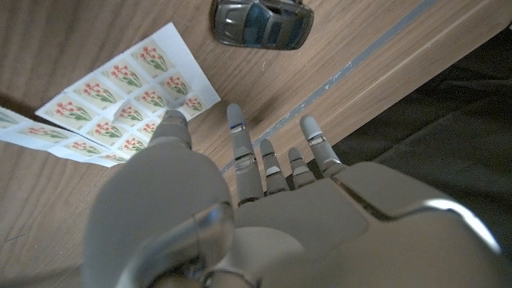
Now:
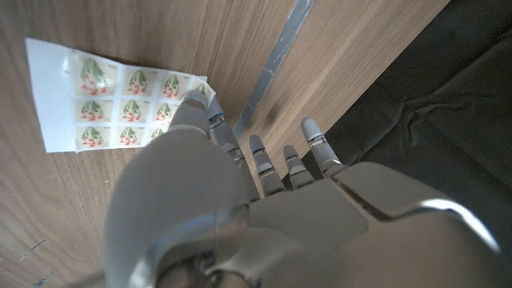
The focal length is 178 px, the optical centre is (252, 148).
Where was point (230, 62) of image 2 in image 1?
[223, 135]
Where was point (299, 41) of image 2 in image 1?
[260, 132]
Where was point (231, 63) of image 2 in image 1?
[224, 136]
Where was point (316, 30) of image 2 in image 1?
[269, 129]
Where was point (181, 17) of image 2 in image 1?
[211, 118]
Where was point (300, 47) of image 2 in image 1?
[260, 134]
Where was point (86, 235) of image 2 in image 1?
[70, 216]
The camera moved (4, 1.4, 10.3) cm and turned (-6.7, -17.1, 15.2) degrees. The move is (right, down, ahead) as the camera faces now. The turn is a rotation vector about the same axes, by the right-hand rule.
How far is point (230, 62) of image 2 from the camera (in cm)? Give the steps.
Match in image 1: (223, 135)
Lens distortion: small, but non-square pixels can throw off triangulation
Depth by eye ≈ 12.2 cm
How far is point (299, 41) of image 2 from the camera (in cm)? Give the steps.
Match in image 1: (260, 132)
Lens distortion: small, but non-square pixels can throw off triangulation
Depth by eye ≈ 14.0 cm
